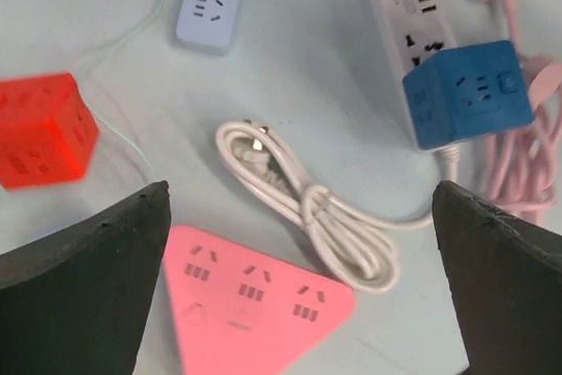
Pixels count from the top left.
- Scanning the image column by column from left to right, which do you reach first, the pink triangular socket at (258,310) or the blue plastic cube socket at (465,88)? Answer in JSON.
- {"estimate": "the pink triangular socket"}
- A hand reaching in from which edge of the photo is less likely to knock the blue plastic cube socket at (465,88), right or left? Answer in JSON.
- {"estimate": "left"}
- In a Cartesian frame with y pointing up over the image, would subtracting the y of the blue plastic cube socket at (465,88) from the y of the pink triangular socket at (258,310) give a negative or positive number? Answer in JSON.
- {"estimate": "negative"}
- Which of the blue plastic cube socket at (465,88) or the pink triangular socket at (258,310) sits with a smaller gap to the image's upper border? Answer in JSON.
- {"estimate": "the blue plastic cube socket"}
